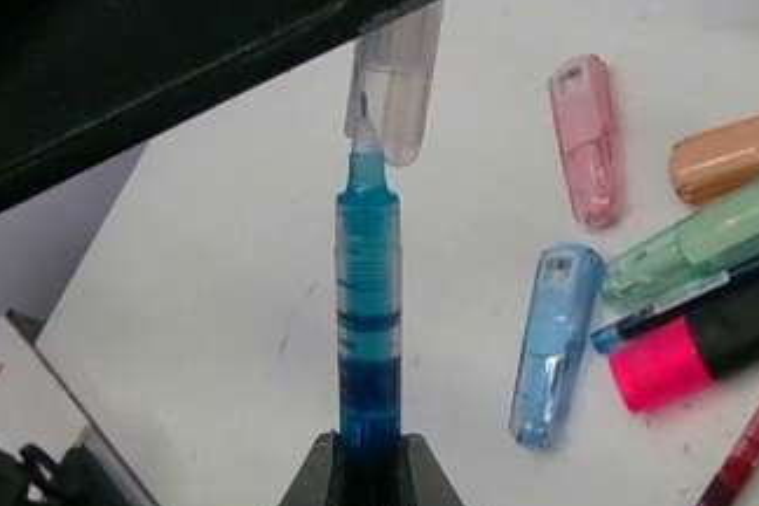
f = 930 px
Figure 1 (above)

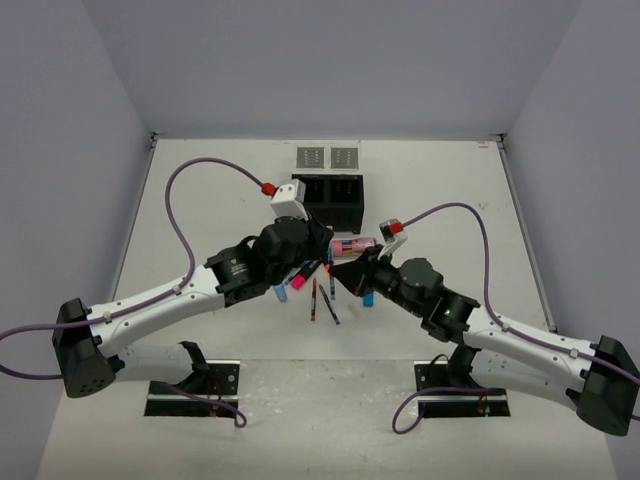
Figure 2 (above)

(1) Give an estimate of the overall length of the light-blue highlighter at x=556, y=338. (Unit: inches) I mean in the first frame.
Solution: 3 in.
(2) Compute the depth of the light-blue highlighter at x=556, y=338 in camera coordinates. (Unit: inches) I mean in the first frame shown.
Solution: 14 in.
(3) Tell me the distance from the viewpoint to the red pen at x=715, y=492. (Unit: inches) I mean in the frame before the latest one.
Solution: 12 in.
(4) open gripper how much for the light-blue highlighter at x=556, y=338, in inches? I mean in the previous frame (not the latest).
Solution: 1 in.
